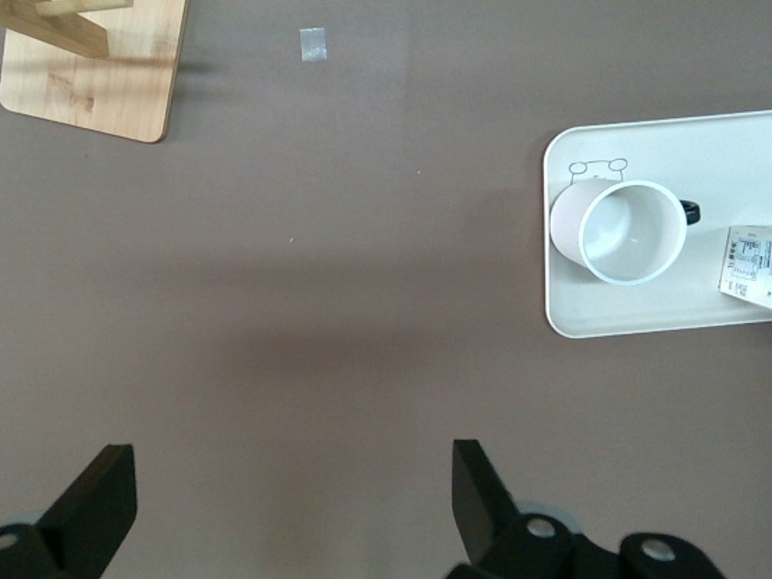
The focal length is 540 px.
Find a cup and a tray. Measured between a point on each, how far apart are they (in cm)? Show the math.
Cup: pixel (622, 230), depth ≈ 55.9 cm
Tray: pixel (711, 160), depth ≈ 54.5 cm
Gap across the image ≈ 11.0 cm
Depth gap = 55.9 - 54.5 = 1.4 cm
Distance = sqrt(gap across the image^2 + depth gap^2) = sqrt(11.0^2 + 1.4^2) = 11.1 cm
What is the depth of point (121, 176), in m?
0.543
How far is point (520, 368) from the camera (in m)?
0.584
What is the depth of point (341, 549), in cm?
62.4
